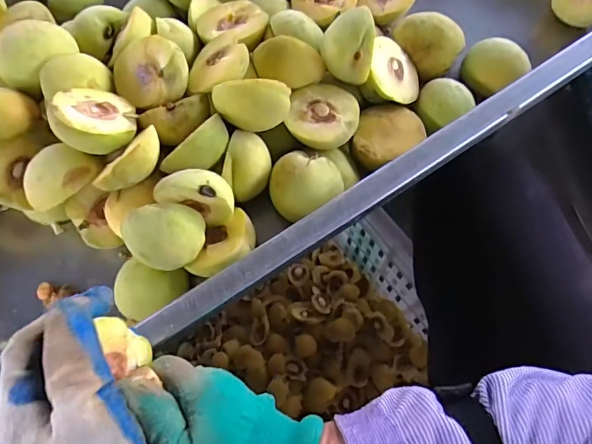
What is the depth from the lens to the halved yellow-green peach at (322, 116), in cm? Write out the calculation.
Edges: (284, 121), (359, 120)
Physical span across the view ≈ 6.2 cm
Apparent span = √((359 − 284)² + (121 − 120)²) = 75 px
Focal length ≈ 470 px
Distance from the camera = focal length × physical span / apparent span = 470 × 6.2 / 75 = 38.9 cm
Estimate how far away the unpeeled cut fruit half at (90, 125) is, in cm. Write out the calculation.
Edges: (47, 115), (137, 115)
Physical span across the view ≈ 6.4 cm
Apparent span = 137 − 47 = 90 px
Distance from the camera = focal length × physical span / apparent span = 470 × 6.4 / 90 = 33.4 cm
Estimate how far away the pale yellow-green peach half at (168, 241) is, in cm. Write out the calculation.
Edges: (122, 237), (205, 237)
Physical span across the view ≈ 5.8 cm
Apparent span = 205 − 122 = 83 px
Distance from the camera = focal length × physical span / apparent span = 470 × 5.8 / 83 = 32.8 cm
